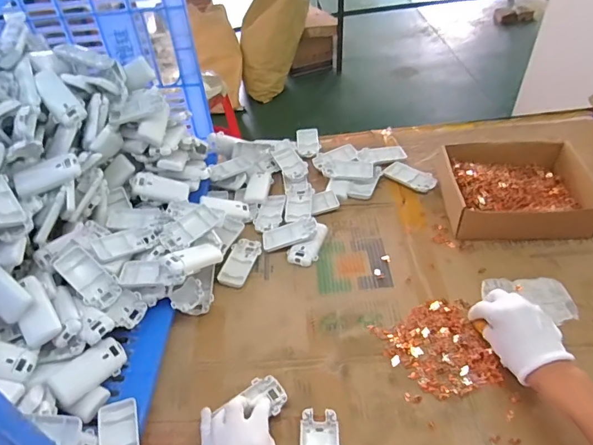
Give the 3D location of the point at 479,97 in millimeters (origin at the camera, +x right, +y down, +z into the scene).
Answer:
(763, -523, 1910)

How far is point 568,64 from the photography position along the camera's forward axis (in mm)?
1249

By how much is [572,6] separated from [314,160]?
0.84 metres

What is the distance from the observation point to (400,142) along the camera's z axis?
0.91 m

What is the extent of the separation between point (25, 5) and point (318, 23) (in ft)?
5.79

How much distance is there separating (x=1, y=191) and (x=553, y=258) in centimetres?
78.8

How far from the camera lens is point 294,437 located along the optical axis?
1.698 feet

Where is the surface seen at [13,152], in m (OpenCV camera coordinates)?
(-0.392, -0.096, 0.576)

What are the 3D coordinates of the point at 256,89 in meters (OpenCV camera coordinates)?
(-0.204, -0.659, 2.168)

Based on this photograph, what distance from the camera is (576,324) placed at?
59.1 centimetres

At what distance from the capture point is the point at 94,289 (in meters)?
0.58

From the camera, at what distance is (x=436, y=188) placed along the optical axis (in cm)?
79.2

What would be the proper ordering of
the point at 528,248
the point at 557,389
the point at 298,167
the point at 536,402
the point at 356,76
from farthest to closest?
the point at 356,76 > the point at 298,167 > the point at 528,248 > the point at 536,402 > the point at 557,389

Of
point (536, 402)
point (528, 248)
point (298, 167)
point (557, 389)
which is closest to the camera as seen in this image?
point (557, 389)

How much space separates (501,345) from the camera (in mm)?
536

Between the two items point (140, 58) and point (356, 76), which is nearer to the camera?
point (140, 58)

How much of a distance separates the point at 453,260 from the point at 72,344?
55.6 centimetres

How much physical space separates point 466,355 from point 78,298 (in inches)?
20.44

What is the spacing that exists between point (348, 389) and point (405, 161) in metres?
0.46

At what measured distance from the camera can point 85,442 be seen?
0.47m

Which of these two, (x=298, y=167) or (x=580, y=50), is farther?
(x=580, y=50)

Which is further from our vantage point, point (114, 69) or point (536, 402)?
point (114, 69)

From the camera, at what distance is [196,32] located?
193.3 centimetres
